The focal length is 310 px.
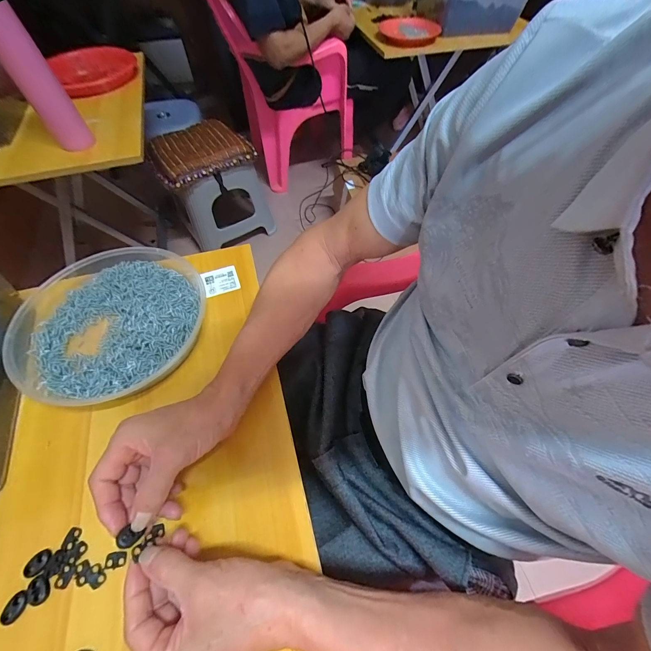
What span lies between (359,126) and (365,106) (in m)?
0.072

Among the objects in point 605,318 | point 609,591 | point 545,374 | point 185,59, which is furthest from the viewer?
point 185,59

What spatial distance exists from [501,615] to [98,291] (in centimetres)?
56.0

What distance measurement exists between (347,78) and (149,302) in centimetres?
113.1

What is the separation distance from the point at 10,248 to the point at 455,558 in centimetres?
117.1

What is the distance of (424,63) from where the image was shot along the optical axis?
1.079 m

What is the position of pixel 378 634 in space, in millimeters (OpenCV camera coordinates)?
(37, 216, 216)

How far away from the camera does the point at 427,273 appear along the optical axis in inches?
11.41

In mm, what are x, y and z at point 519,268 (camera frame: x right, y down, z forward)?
(130, -38, 204)

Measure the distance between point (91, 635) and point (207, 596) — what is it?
0.466 feet

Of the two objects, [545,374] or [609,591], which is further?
[609,591]

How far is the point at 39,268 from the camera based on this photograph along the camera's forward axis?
887 millimetres

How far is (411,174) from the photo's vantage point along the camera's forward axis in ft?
0.916

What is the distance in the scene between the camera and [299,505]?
31.1cm

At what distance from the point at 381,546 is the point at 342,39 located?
4.436 feet

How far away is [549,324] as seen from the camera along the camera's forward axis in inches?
7.49

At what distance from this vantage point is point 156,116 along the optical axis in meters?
1.078

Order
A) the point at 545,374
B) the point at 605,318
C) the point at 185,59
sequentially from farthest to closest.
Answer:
the point at 185,59, the point at 545,374, the point at 605,318

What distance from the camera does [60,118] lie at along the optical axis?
2.057ft

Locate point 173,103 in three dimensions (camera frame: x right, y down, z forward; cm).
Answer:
(-57.8, -84.5, 115.5)

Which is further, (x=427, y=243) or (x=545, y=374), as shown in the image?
(x=427, y=243)

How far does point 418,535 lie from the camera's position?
315 mm

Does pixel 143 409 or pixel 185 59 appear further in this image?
pixel 185 59
